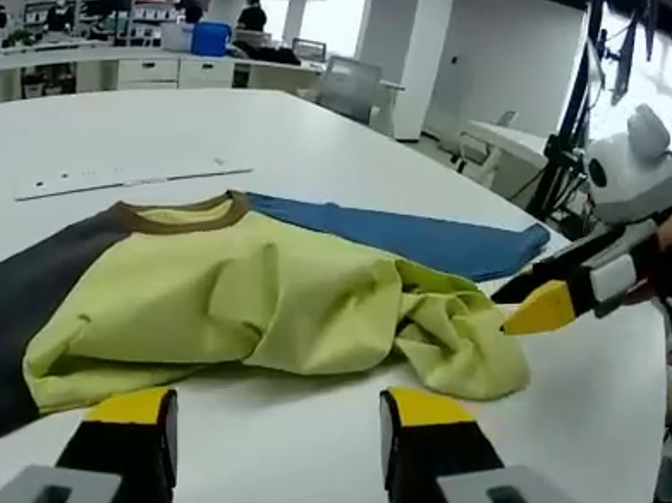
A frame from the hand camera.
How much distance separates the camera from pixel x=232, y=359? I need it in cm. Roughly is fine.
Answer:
18 centimetres.
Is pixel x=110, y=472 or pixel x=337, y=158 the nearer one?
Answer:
Pixel x=110, y=472.
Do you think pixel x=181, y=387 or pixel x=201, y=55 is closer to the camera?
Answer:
Pixel x=181, y=387.
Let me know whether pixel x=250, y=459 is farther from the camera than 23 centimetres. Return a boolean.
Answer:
False
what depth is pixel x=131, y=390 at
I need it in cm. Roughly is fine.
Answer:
16 centimetres.
